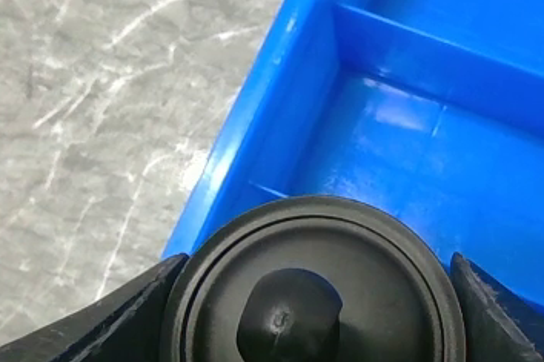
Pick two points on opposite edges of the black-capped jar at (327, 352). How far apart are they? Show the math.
Real size ~ 6.0 cm
Endpoints: (162, 352), (463, 352)
Size in pixels = 463 - 162 = 301 px
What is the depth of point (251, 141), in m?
0.21
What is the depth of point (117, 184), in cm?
30.1
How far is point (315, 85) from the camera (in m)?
0.27
